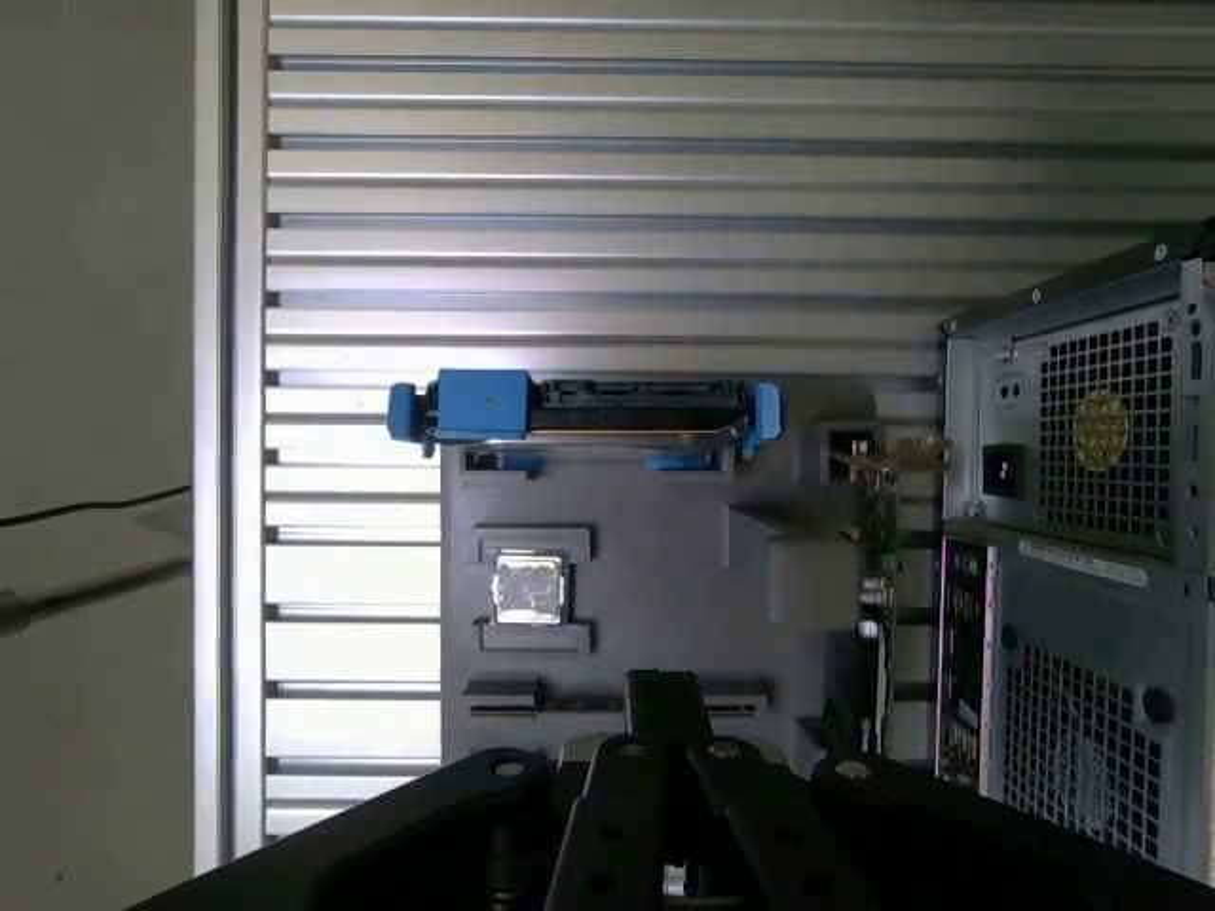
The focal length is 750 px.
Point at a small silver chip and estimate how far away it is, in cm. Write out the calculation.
Pixel: (528, 579)
Edges: (492, 588), (564, 588)
Apparent size = 564 - 492 = 72 px
Real size ≈ 3.5 cm
Distance from the camera = focal length · real size / apparent size = 750 · 3.5 / 72 = 36.5 cm
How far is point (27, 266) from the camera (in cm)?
117.5
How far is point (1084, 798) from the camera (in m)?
0.26
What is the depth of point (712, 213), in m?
0.38
